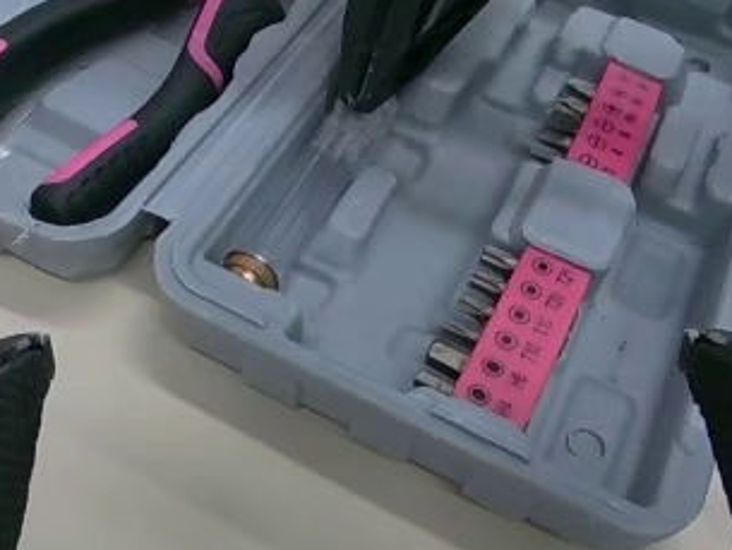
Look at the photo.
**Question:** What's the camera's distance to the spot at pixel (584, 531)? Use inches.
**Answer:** 7.1 in

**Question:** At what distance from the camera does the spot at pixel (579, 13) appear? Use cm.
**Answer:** 27.9 cm

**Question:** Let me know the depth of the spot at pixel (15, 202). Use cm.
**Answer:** 21.2 cm

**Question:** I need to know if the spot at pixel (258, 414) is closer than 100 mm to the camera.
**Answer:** No

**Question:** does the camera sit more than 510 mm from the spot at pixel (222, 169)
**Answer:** No

